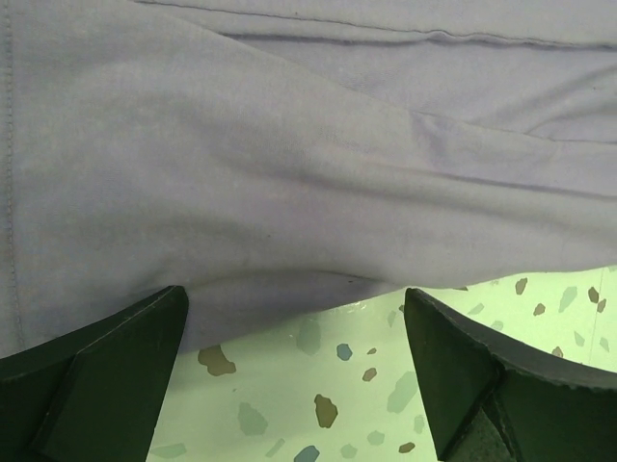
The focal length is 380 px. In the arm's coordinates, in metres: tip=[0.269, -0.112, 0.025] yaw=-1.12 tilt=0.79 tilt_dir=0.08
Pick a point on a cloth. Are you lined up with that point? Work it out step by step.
Cloth: at (283, 159)
Where the gripper would land, going straight down: (281, 284)
Gap right in the image ≈ 0.000 m
Gap up in the image ≈ 0.053 m
Image right, in the arm's axes = (cos(yaw), sin(yaw)) = (cos(-1.12), sin(-1.12)) = (0.436, -0.900)
Image up, in the arm's axes = (-sin(yaw), cos(yaw)) = (0.900, 0.436)
Move = gap right · image right + gap up · image up = 0.000 · (0.436, -0.900) + 0.053 · (0.900, 0.436) = (0.048, 0.023) m
Target = tip + move = (0.269, -0.112) + (0.048, 0.023) = (0.317, -0.089) m
Length of the move = √(0.048² + 0.023²) = 0.053 m
Lined up (within 0.02 m)? 0.053 ≥ 0.02, so no
